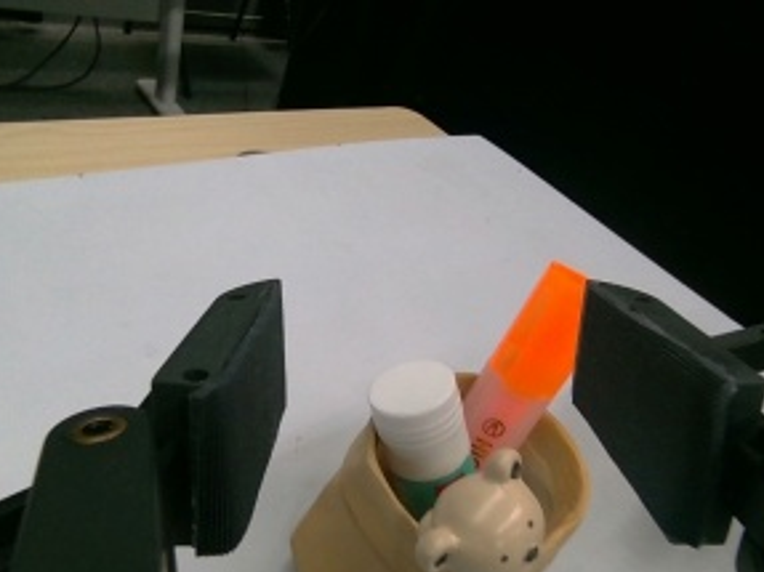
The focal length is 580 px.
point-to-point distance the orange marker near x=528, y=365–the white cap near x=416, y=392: 4 cm
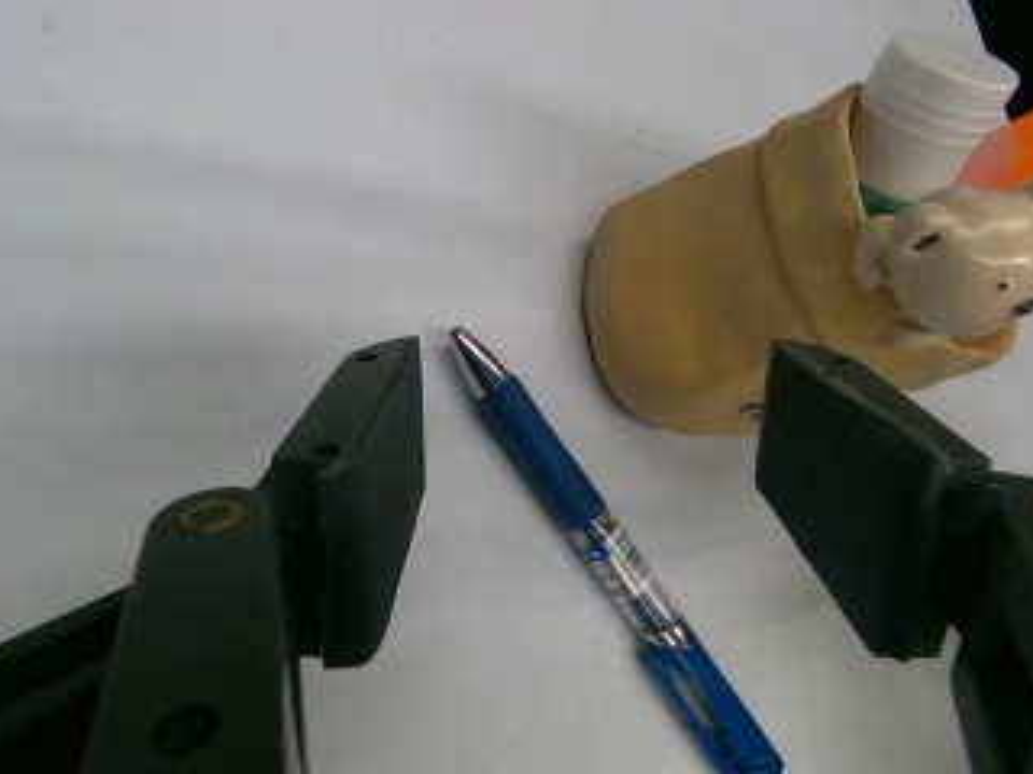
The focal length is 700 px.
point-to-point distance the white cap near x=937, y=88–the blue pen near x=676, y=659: 14 cm
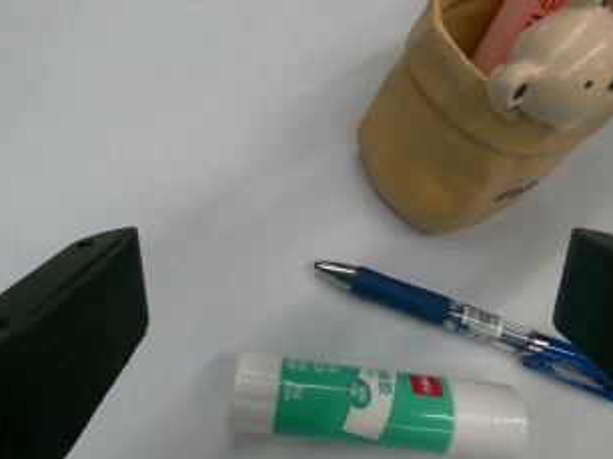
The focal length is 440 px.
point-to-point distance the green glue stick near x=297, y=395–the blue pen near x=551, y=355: 10 cm
